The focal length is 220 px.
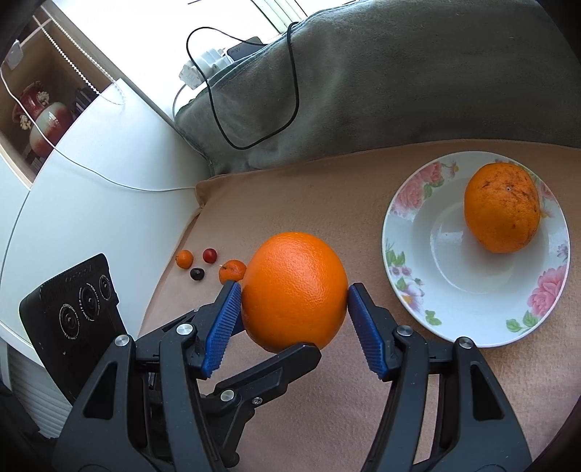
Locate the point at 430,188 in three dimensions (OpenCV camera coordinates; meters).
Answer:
(0.134, -0.040, 0.184)

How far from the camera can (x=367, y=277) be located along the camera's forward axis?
199 millimetres

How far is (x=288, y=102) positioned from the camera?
0.831 ft

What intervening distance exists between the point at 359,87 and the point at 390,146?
89mm

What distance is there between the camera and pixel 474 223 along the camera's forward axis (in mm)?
127

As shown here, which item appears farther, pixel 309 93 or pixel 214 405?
pixel 309 93

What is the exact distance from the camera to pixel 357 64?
165mm

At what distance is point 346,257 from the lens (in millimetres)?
224

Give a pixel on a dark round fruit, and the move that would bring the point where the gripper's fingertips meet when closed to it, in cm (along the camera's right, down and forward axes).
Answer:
(197, 274), offset (-15.9, 3.9, 21.7)

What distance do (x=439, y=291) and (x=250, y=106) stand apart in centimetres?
30.5

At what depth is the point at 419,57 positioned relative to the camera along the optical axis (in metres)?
0.131

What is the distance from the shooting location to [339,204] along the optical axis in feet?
0.882

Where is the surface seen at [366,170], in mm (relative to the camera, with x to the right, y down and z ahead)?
(95, -74, 265)

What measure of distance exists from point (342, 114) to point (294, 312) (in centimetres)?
21.5

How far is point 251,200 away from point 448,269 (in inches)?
12.75

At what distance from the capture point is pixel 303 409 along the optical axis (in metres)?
0.151

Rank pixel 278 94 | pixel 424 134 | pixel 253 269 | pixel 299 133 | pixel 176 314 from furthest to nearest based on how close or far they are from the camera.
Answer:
pixel 176 314 > pixel 299 133 > pixel 278 94 > pixel 424 134 > pixel 253 269

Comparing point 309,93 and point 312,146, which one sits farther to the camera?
point 312,146
